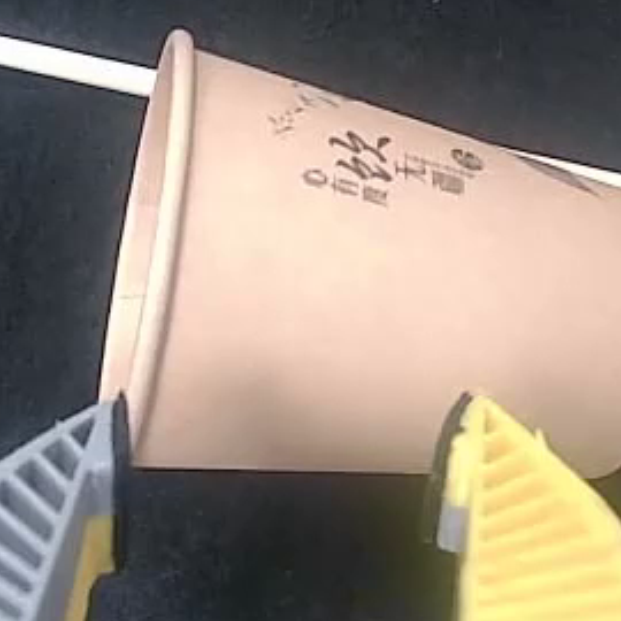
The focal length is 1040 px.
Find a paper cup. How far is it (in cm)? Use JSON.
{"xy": [396, 307], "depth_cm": 15.3}
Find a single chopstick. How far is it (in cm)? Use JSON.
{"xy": [17, 54], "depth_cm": 22.5}
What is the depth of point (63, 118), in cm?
22.5
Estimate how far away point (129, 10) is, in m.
0.230
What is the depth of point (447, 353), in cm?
15.7
